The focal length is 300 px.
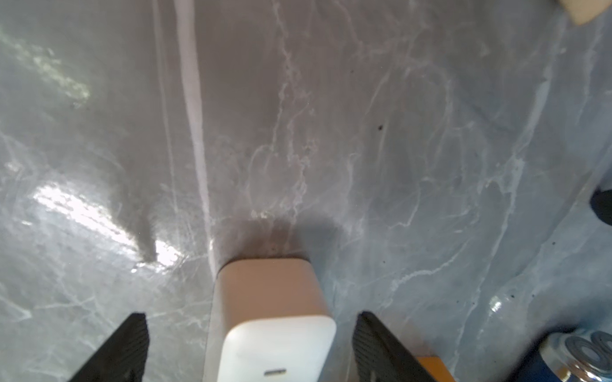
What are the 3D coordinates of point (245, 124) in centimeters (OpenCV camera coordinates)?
(-1.9, -1.9, 8.9)

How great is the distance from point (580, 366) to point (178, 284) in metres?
0.241

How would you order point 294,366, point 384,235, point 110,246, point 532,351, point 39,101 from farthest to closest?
point 532,351 > point 384,235 > point 294,366 > point 110,246 > point 39,101

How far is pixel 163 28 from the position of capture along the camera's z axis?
68 millimetres

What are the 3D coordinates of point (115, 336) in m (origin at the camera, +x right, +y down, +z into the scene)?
(-0.051, 0.037, 0.076)

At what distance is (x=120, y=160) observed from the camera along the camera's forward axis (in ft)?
0.262

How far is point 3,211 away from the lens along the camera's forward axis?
0.075 meters

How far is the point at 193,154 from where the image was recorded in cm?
8.7

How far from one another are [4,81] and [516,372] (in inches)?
12.98

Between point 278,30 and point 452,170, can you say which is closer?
point 278,30

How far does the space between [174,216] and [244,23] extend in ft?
0.202

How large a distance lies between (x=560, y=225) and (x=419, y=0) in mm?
143

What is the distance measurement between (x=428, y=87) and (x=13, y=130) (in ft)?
0.413

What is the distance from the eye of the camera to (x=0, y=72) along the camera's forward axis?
0.192 ft

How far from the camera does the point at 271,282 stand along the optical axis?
0.366ft

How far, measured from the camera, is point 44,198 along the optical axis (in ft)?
0.253

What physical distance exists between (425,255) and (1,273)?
167 mm

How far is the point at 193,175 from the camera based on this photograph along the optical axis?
0.298ft

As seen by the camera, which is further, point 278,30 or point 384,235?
point 384,235

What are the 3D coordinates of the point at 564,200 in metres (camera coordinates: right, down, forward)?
(0.119, 0.002, 0.166)

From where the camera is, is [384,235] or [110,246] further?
[384,235]

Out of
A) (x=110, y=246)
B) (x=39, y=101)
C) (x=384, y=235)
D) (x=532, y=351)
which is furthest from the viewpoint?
(x=532, y=351)

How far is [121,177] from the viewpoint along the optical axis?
83 mm
